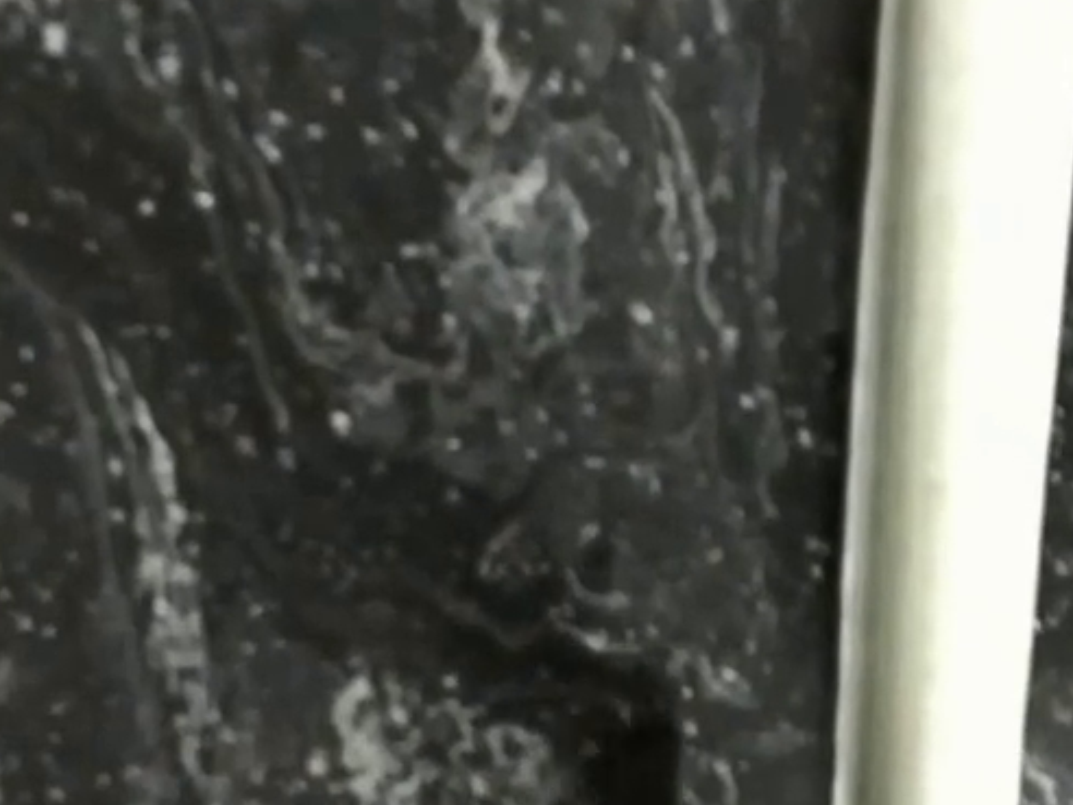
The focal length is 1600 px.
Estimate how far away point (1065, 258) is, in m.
0.147
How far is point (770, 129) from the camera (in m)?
0.144
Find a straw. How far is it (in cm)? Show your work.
Location: (958, 459)
Endpoints: (845, 487), (1043, 504)
Size in the image = √((1043 - 845)² + (504 - 487)²) = 199 px
Real size ≈ 1.8 cm
Depth = focal length × real size / size in the image = 1600 × 1.8 / 199 = 14.5 cm
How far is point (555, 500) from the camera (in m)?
0.157
